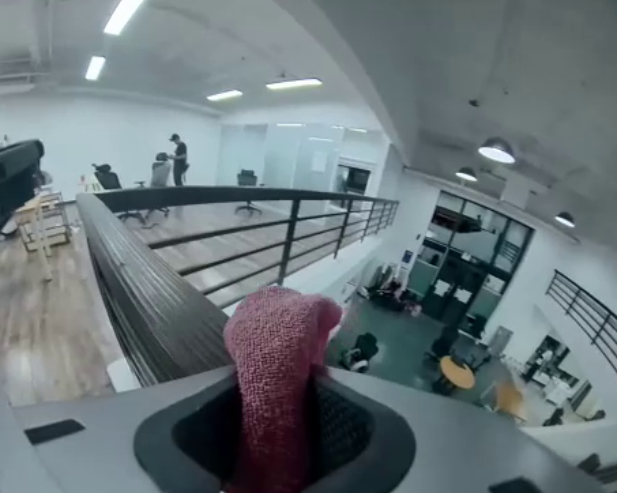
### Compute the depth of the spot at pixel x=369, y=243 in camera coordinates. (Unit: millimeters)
Approximately 4204 mm.

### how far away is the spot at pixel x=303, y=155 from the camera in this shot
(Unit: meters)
I'd say 5.121 m.

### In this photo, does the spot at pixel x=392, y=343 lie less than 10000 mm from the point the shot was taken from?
yep

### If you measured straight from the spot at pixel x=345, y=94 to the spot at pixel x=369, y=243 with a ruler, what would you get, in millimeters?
They're about 3488 mm apart.

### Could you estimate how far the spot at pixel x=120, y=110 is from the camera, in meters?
Close to 3.522 m.

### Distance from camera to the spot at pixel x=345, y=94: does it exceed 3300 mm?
yep

